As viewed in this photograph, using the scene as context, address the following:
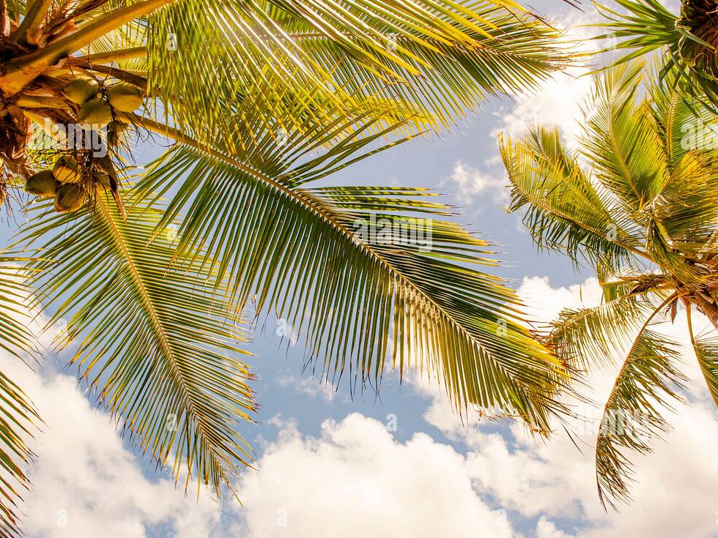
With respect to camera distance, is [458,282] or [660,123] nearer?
[458,282]

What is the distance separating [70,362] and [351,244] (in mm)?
2358

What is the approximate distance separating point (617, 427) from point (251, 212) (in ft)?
20.1

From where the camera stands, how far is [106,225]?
4057 millimetres

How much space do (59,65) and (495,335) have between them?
244cm

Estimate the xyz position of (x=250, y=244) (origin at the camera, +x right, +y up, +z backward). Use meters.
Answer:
(-0.57, 0.13, -3.11)

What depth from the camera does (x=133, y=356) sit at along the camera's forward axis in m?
4.23

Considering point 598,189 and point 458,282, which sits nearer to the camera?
point 458,282

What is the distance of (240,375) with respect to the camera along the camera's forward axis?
4.34 m

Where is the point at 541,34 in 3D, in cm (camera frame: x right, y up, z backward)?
(127, 164, -392)

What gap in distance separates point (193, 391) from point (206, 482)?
72 cm

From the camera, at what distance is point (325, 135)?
10.2 ft

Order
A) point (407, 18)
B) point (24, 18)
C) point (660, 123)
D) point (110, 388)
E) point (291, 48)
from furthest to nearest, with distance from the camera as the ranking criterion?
point (660, 123) → point (110, 388) → point (24, 18) → point (291, 48) → point (407, 18)

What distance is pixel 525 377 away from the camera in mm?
2749

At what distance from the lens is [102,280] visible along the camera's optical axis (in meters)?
4.12

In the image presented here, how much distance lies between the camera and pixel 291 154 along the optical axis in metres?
3.12

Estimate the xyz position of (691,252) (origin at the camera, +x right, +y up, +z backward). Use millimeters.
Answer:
(4081, 206, -6815)

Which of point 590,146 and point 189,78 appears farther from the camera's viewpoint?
point 590,146

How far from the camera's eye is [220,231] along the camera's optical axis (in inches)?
124

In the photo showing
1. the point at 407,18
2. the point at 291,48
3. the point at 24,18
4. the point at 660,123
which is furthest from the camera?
the point at 660,123

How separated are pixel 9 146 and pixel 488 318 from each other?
2.64 meters

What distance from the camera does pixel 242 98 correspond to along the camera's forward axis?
123 inches

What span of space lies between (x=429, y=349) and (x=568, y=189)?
485cm
